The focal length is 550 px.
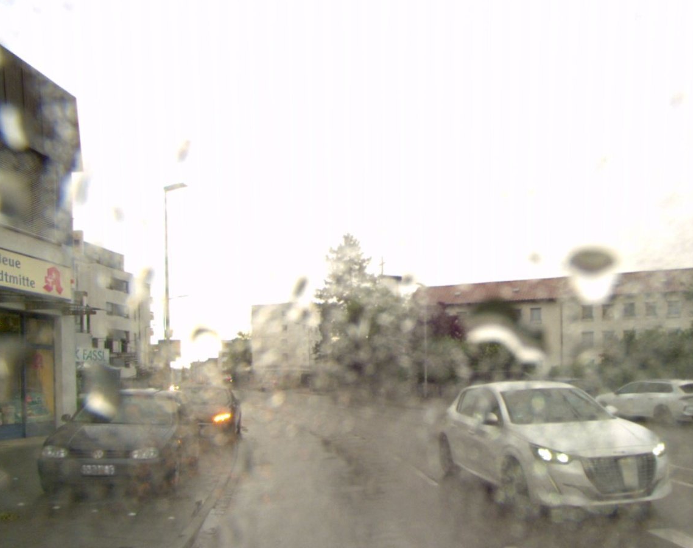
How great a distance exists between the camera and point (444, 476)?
27.4 feet

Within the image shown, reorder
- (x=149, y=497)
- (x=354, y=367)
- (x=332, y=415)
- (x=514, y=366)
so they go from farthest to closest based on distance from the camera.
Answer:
(x=354, y=367) → (x=514, y=366) → (x=332, y=415) → (x=149, y=497)

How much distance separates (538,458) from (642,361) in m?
32.4

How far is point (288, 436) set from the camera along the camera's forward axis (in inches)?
622

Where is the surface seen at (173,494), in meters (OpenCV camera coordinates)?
(-2.41, 3.08, 7.54)

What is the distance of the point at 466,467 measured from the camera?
731 centimetres

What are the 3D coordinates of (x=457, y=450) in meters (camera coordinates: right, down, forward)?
(1.64, 2.56, 7.67)

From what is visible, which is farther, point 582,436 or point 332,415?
point 332,415

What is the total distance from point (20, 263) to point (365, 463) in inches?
366

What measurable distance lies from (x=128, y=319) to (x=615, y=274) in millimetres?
53384

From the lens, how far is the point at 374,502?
23.1 ft

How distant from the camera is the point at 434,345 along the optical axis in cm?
4313

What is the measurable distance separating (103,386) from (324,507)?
30.1m

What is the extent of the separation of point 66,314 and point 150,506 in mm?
8880

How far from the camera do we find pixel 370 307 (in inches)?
1773

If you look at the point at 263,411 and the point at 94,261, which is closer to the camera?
the point at 263,411

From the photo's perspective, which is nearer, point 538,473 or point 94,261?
point 538,473

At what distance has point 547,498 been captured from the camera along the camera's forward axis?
5.39 metres

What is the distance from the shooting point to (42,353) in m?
14.9

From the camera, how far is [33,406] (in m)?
14.3

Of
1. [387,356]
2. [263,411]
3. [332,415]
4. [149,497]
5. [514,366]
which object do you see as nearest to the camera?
[149,497]

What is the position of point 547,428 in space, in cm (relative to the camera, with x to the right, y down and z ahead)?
(247, 187, 635)

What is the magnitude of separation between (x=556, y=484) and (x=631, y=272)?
5693 centimetres
